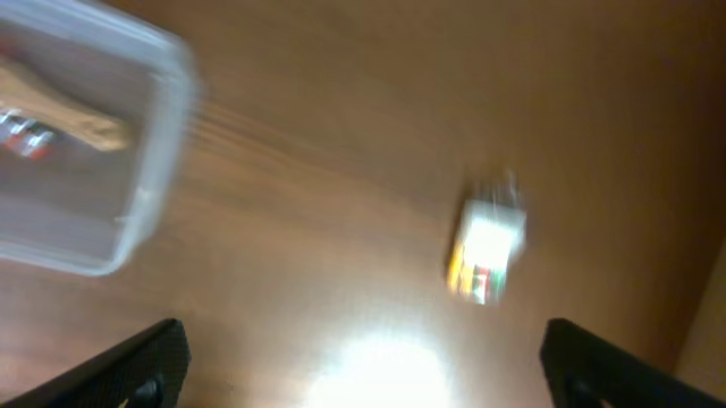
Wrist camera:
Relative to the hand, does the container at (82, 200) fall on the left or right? left
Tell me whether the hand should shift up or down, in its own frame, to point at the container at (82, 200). down
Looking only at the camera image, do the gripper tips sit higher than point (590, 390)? yes
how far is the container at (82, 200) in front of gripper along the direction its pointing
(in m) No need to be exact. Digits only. 0.25
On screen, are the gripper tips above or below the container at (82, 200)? below
